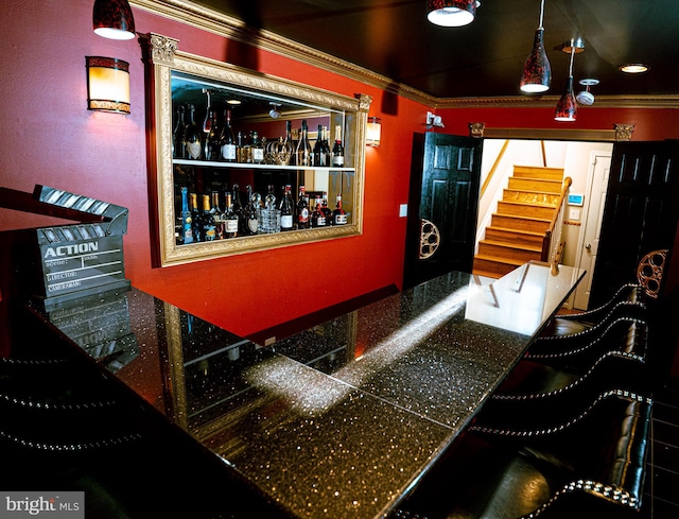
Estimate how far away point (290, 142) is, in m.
3.518
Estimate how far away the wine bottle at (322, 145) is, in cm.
375.6
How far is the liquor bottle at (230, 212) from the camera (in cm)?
291.5
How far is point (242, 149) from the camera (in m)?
3.049
